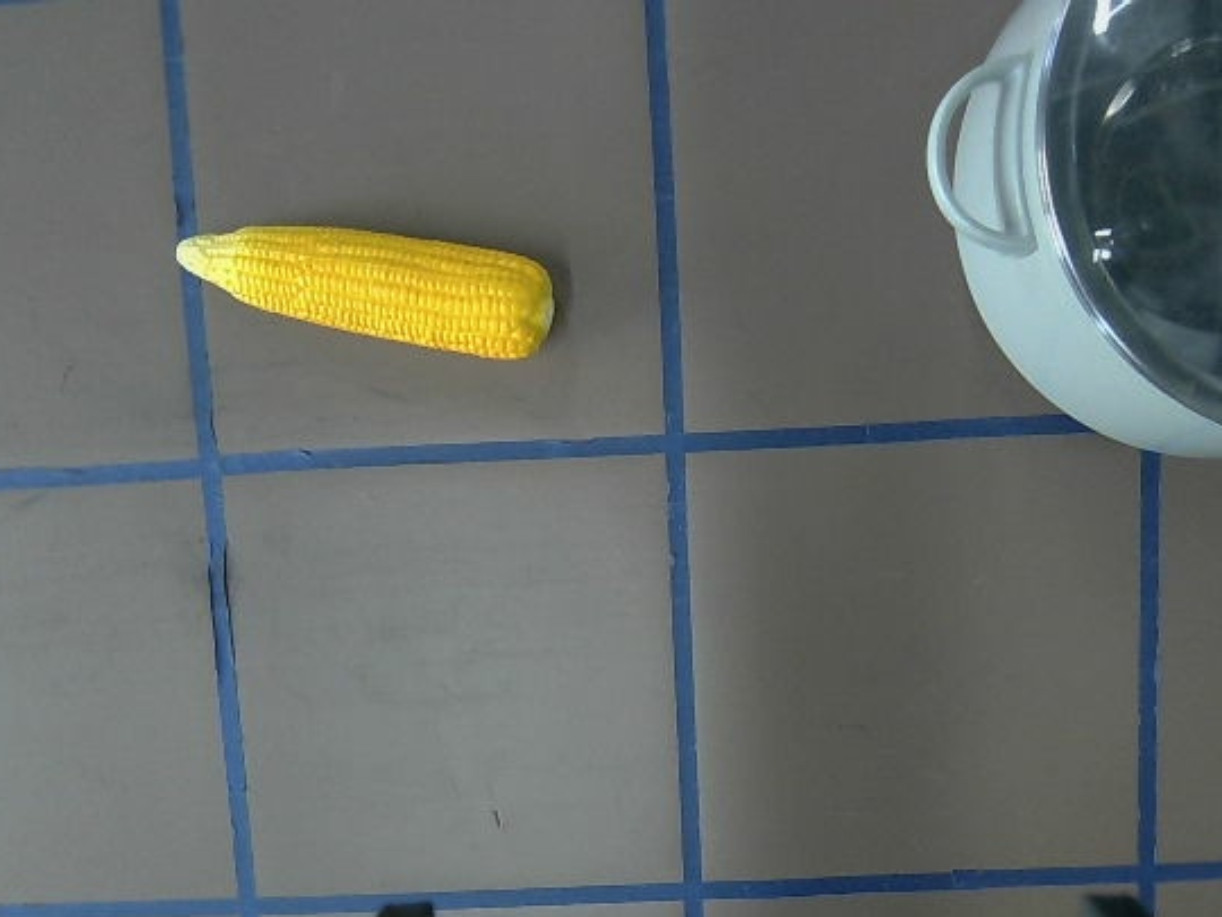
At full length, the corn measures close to 18.5 centimeters.
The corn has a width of 4.6 centimeters.
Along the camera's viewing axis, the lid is 46.9 centimeters out.
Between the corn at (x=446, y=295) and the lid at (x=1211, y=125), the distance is 35.4 centimeters.
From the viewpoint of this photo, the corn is 48.2 centimeters away.
